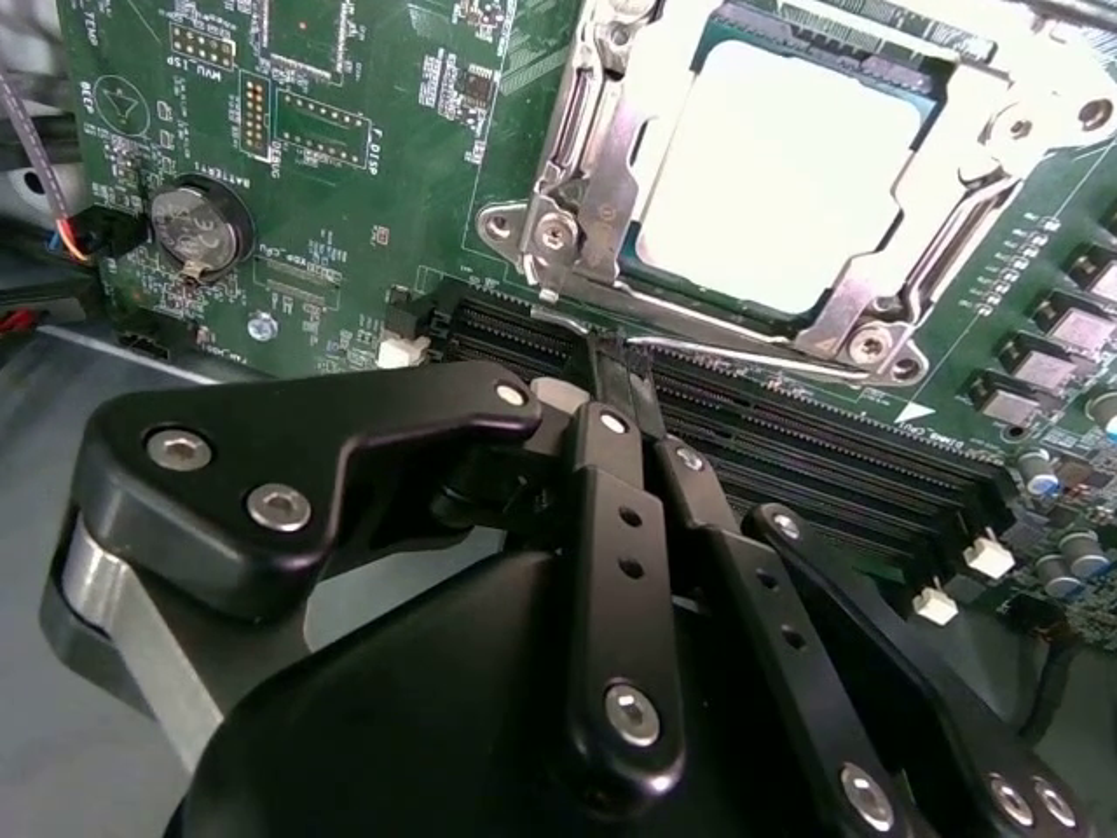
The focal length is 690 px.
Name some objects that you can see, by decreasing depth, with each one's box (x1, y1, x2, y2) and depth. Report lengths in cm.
1. silver cylindrical capacitor: [1035, 553, 1084, 599], 17.4 cm
2. silver cylindrical capacitor: [1059, 532, 1110, 580], 16.6 cm
3. black wire connector: [70, 204, 150, 258], 15.5 cm
4. silver cylindrical capacitor: [1016, 449, 1059, 498], 15.4 cm
5. silver cylindrical capacitor: [1086, 391, 1117, 442], 14.6 cm
6. green motherboard: [59, 0, 1117, 550], 14.2 cm
7. silver processor chip: [637, 42, 922, 314], 12.4 cm

